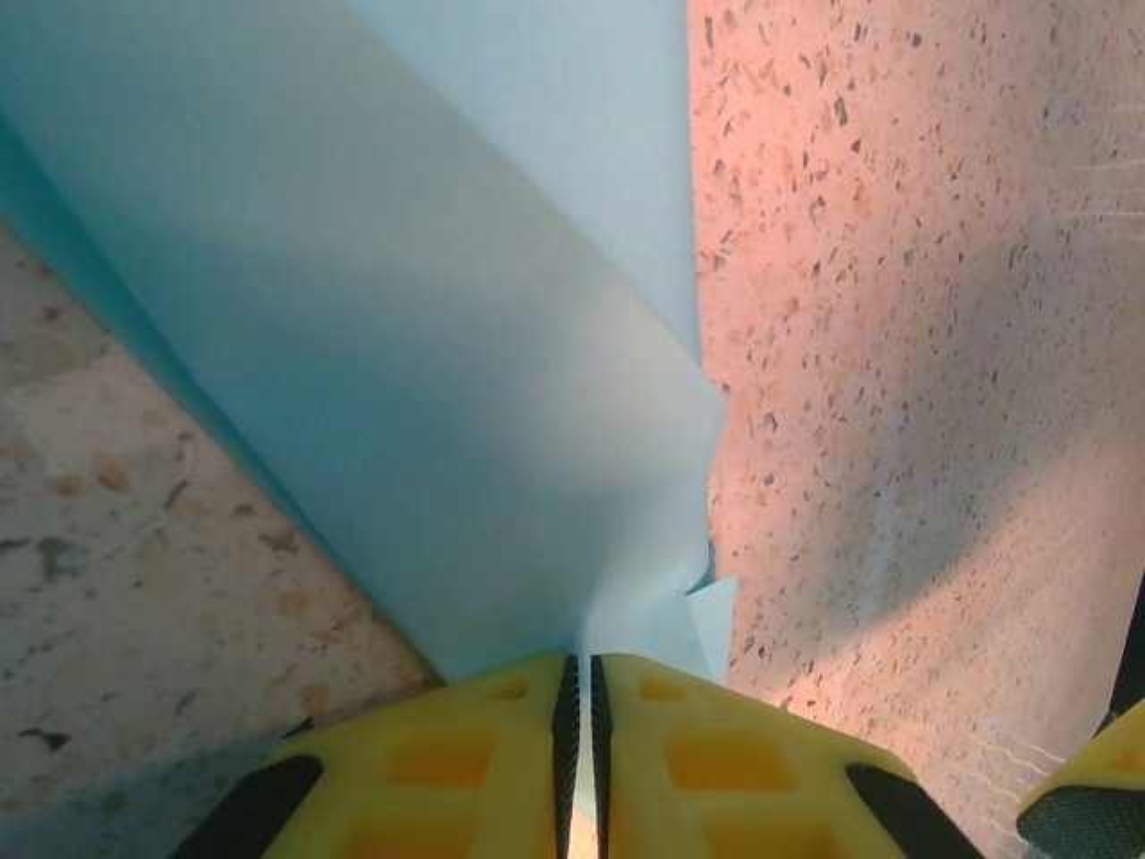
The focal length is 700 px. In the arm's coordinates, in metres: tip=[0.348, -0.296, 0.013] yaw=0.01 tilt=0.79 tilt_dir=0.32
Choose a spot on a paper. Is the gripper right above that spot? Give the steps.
Paper: at (415, 344)
Where the gripper would land: (574, 679)
Offset right in the picture ~ -0.022 m
Offset up in the picture ~ 0.047 m
Picture right, in the arm's axes = (cos(yaw), sin(yaw)) = (cos(0.01), sin(0.01)) = (1.000, 0.010)
Picture up, in the arm's axes = (-sin(yaw), cos(yaw)) = (-0.010, 1.000)
Move = offset right * picture right + offset up * picture up = -0.022 * (1.000, 0.010) + 0.047 * (-0.010, 1.000) = (-0.022, 0.047) m
Target = tip + move = (0.348, -0.296) + (-0.022, 0.047) = (0.326, -0.249) m
Length of the move = sqrt((-0.022)**2 + 0.047**2) = 0.052 m
Lined up (within 0.02 m)? 0.052 >= 0.02, so no
